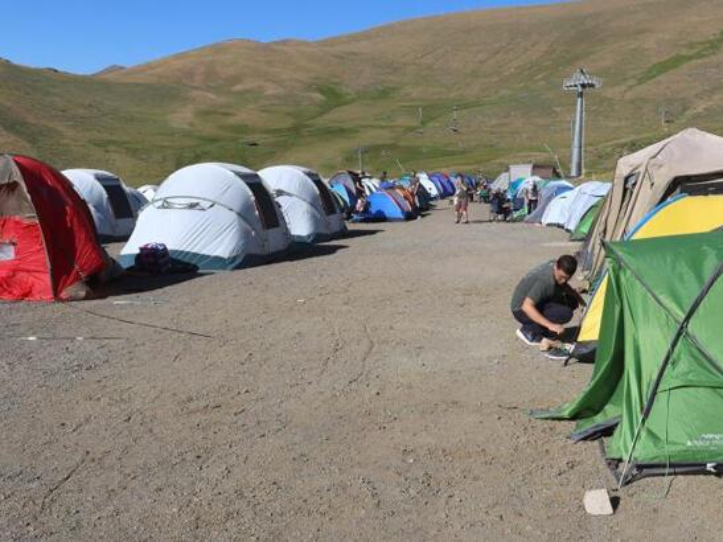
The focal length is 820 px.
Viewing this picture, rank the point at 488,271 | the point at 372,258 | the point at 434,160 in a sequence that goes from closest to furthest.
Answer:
the point at 488,271, the point at 372,258, the point at 434,160

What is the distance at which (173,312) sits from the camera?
11040 mm

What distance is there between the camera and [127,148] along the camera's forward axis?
80745 millimetres

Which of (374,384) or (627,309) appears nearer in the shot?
(627,309)

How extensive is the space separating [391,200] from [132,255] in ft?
48.8

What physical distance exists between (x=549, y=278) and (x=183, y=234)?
8737mm

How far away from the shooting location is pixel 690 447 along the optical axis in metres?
5.01

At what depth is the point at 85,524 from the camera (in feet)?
15.2

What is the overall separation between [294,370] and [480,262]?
8.57 meters

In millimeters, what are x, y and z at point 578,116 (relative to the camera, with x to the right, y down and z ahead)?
(13470, -9573, 50158)

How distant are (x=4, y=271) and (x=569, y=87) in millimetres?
48055

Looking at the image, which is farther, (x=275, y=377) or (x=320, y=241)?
(x=320, y=241)

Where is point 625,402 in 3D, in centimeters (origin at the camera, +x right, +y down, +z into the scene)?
(175, 87, 532)

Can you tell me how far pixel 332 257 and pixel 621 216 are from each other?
7.10m

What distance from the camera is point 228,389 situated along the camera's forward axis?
23.8 ft

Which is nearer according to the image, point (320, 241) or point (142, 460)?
point (142, 460)

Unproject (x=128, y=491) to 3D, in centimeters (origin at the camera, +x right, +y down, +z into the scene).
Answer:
(-142, 135, 506)

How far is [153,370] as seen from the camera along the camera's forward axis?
312 inches

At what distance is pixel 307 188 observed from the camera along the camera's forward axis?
20552 mm

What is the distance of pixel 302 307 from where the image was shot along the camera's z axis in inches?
443

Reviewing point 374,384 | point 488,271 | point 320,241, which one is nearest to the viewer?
point 374,384

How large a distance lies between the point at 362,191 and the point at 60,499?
2647 centimetres

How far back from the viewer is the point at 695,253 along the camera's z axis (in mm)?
5541
